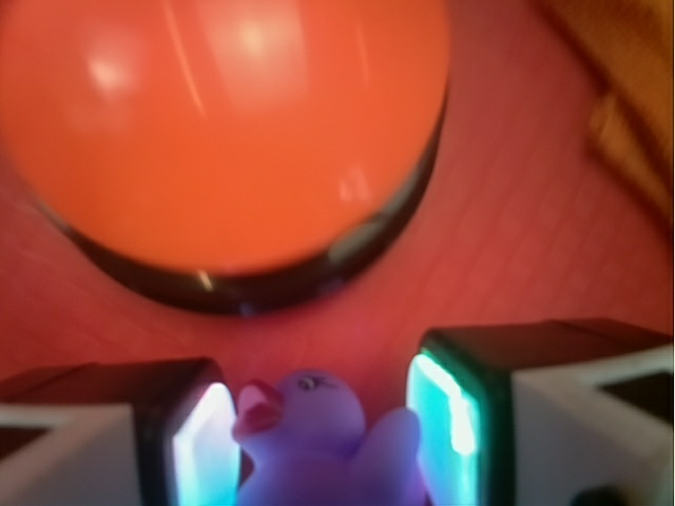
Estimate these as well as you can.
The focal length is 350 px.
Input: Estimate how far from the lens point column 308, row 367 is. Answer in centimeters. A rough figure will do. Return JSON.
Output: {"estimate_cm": 8}
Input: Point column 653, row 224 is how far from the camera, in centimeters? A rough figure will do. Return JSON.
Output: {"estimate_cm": 9}
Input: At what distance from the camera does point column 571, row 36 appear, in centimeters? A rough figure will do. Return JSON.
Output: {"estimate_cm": 9}
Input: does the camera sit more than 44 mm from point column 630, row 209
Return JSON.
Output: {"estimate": true}
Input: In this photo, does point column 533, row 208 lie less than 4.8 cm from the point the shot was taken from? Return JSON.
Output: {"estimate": false}
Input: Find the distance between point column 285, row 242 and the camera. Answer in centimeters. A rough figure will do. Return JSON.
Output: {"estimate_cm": 5}
